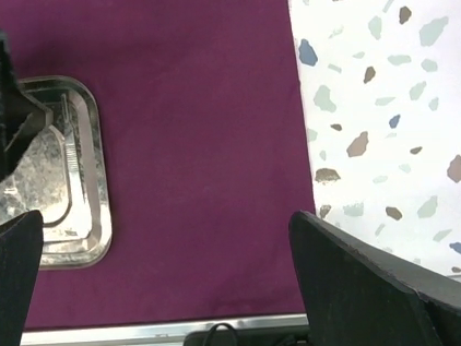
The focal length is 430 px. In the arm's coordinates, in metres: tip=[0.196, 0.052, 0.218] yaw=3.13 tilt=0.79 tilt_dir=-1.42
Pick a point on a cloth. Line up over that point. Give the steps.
Cloth: at (152, 2)
Spot straight below the gripper: (211, 166)
Gap right in the image ≈ -0.047 m
Gap up in the image ≈ 0.130 m
Image right, in the arm's axes = (cos(yaw), sin(yaw)) = (cos(3.13), sin(3.13)) = (-1.000, 0.012)
Image up, in the arm's axes = (-sin(yaw), cos(yaw)) = (-0.012, -1.000)
Move = gap right · image right + gap up · image up = -0.047 · (-1.000, 0.012) + 0.130 · (-0.012, -1.000) = (0.045, -0.131) m
Target = tip + move = (0.196, 0.052) + (0.045, -0.131) = (0.241, -0.079) m
Distance to move = √(0.045² + (-0.131)²) = 0.139 m
Lined up before moving (within 0.02 m)? 0.139 ≥ 0.02, so no
